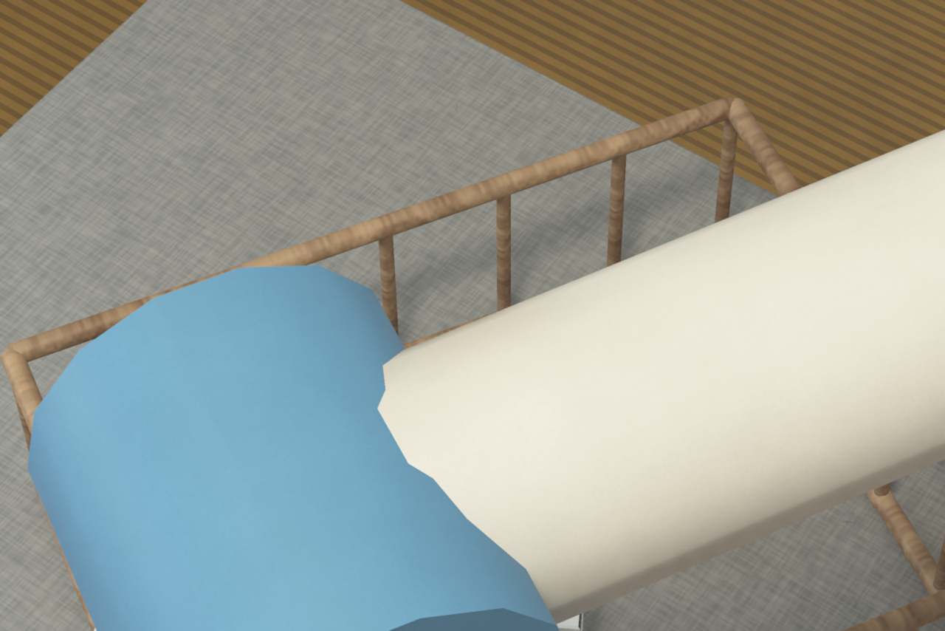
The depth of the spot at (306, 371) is 56.8 cm.
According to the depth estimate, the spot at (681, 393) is 56.7 cm from the camera.
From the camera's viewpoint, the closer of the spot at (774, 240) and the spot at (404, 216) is the spot at (774, 240).
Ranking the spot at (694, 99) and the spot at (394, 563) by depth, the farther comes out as the spot at (694, 99).
